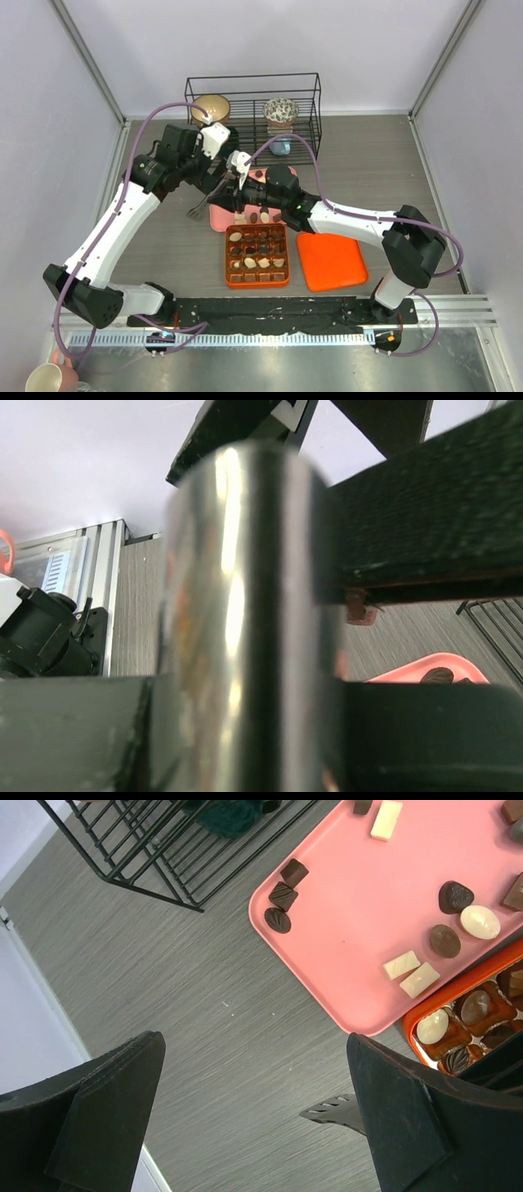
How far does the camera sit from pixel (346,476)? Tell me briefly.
Around 25.0 inches.
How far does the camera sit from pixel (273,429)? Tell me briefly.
Around 3.1 inches.
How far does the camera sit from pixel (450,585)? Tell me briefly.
Around 1.6 inches.
